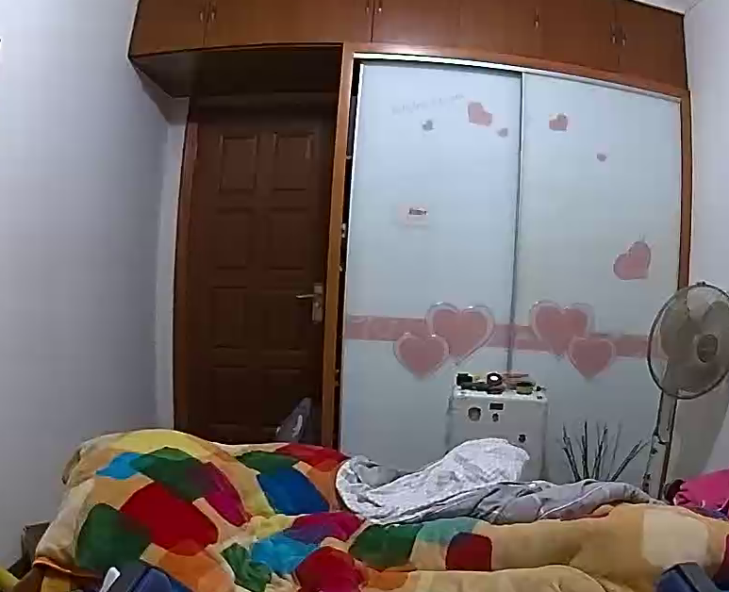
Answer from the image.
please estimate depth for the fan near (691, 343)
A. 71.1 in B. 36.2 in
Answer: A
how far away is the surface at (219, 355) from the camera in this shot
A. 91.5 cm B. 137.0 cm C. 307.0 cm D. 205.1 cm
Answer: C
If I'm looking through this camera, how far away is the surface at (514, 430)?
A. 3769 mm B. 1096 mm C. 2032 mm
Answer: C
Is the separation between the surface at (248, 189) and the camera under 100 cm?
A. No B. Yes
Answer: A
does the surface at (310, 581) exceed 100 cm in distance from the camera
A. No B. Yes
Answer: A
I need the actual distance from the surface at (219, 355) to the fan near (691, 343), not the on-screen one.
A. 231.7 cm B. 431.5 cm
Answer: A
